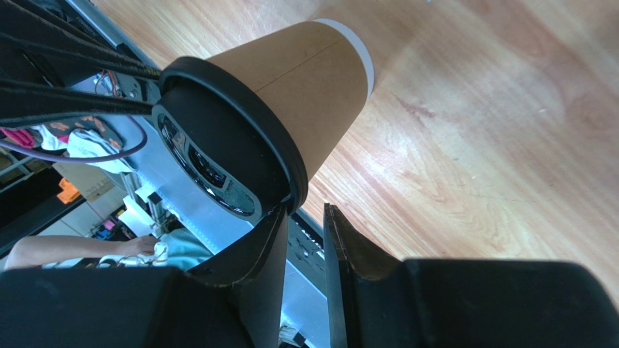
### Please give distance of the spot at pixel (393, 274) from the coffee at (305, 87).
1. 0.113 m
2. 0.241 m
1.

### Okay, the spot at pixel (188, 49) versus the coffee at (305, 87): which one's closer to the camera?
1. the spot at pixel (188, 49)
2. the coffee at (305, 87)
2.

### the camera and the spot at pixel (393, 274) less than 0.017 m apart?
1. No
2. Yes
1.

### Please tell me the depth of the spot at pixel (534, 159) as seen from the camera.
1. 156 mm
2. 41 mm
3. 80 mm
1.

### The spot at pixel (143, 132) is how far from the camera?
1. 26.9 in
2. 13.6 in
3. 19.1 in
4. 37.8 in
3.

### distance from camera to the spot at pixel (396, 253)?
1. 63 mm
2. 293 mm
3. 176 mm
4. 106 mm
2.

